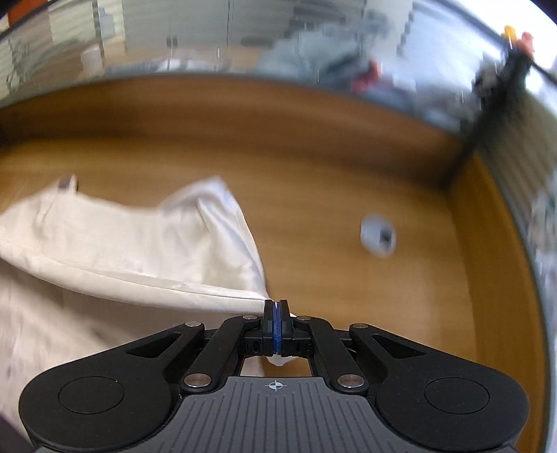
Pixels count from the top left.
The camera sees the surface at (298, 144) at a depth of 0.43 meters.
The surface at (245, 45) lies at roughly 0.32 meters from the camera.
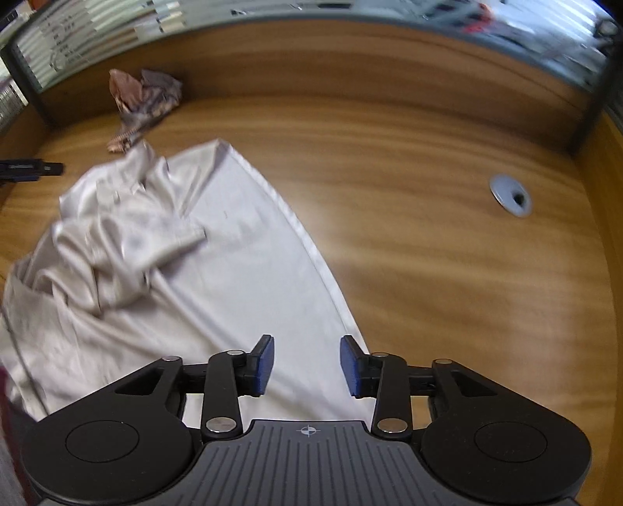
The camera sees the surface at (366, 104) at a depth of 0.36 meters.
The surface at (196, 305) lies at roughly 0.25 meters from the camera.
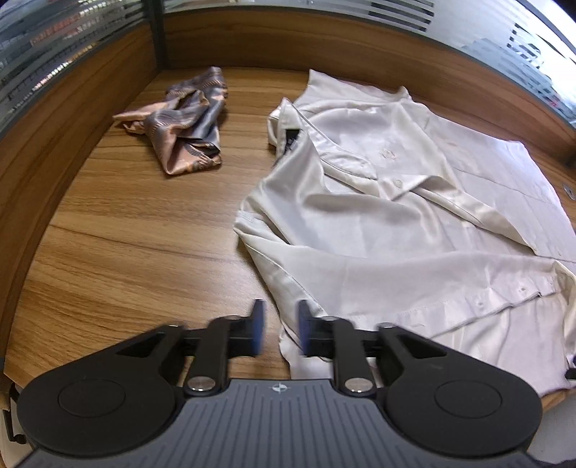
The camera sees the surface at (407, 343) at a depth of 0.08 meters.
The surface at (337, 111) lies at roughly 0.34 meters from the camera.
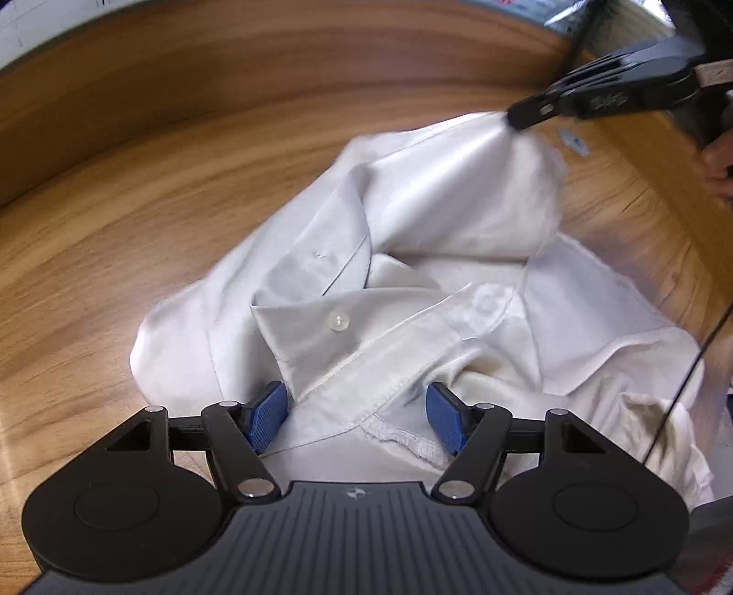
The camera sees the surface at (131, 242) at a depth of 0.22 meters.
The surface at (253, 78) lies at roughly 0.27 meters from the camera.
